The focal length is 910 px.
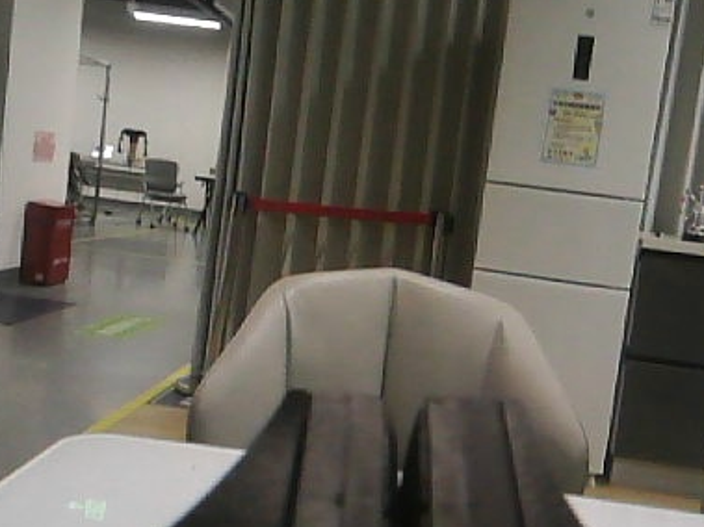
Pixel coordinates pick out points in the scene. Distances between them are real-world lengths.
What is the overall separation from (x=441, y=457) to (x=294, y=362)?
1.127m

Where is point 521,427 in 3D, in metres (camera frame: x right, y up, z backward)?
(0.020, -0.019, -0.107)

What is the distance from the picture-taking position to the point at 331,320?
4.089 ft

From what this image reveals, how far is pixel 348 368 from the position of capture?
124.0 cm

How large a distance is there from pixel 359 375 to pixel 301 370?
0.081m

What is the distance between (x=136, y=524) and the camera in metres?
0.741

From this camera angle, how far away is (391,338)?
1267 millimetres

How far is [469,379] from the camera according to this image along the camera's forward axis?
1.215m

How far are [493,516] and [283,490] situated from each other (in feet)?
0.069

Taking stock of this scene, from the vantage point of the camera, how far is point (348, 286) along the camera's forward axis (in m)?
1.269

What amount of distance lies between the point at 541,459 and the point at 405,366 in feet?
3.797

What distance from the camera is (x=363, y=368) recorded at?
1.248 meters

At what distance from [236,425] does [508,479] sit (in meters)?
1.064

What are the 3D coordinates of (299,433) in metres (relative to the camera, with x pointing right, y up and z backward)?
(-0.006, -0.019, -0.104)

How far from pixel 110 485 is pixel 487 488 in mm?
783

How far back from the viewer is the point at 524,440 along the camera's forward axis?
10.3 cm

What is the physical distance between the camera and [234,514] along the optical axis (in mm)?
88

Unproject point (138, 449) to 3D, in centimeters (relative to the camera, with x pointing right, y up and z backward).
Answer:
(-21.1, -18.5, -92.1)
